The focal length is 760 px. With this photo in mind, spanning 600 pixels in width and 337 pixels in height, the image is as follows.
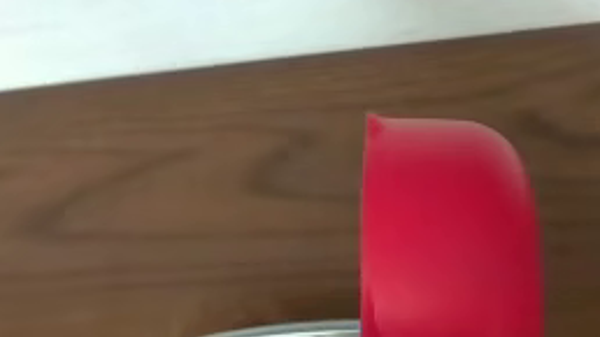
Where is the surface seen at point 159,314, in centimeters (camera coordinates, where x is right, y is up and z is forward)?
(-7.6, -8.1, 41.6)

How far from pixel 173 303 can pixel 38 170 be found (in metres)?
0.13

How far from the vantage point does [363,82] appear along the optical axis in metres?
0.49

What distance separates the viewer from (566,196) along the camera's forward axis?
0.43 metres

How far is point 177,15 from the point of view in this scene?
1.542 ft

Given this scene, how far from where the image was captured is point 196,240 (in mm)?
439

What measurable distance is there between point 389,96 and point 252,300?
15.9 cm

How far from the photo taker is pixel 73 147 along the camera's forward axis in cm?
48.4

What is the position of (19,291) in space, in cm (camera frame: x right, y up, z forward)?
(-15.7, -7.0, 43.3)

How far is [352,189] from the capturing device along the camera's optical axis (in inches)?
17.59

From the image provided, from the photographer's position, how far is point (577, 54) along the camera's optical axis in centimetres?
48.6

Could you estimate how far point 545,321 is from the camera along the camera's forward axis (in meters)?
0.39

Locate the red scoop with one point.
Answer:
[450,282]
